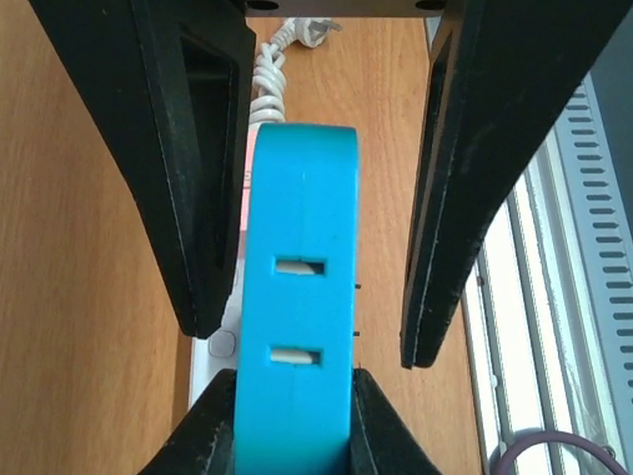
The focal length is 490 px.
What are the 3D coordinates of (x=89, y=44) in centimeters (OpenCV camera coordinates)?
(-3.2, -2.8, 6.7)

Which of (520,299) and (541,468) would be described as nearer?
(541,468)

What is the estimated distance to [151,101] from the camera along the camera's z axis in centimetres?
7.2

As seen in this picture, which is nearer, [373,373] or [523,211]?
[373,373]

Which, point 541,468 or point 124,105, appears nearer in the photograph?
point 124,105

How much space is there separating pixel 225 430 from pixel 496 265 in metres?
0.320

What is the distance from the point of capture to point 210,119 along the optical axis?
4.15 inches

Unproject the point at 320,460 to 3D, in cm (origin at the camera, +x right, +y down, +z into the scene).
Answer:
(0.0, 3.1, 7.0)

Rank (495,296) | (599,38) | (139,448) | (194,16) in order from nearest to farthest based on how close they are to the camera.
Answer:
(599,38)
(194,16)
(139,448)
(495,296)

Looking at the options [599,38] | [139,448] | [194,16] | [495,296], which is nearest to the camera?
[599,38]

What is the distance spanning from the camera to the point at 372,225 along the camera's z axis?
0.358 metres

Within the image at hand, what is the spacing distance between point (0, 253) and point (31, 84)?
0.137 meters

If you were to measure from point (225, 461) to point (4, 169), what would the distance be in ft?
1.179

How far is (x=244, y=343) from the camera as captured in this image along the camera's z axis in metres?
0.071

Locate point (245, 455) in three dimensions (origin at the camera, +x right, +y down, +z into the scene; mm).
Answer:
(-10, 31, 69)

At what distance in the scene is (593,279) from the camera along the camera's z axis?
1.173 ft

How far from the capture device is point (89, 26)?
6.5cm

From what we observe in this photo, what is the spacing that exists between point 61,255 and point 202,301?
277mm

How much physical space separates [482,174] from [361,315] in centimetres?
27.3

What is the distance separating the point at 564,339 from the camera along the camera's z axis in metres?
0.344

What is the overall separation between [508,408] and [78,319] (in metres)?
0.290

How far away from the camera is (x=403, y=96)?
392 millimetres

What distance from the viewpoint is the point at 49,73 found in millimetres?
368
